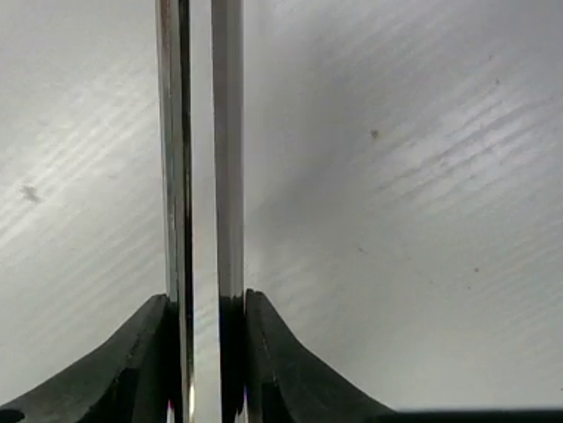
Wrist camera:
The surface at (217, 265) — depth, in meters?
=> 0.188
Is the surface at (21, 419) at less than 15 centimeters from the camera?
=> yes
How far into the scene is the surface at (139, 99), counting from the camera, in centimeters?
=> 17.4
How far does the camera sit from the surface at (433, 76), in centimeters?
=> 17.1
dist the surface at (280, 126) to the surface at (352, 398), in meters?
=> 0.107
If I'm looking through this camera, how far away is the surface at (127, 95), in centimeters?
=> 17.4
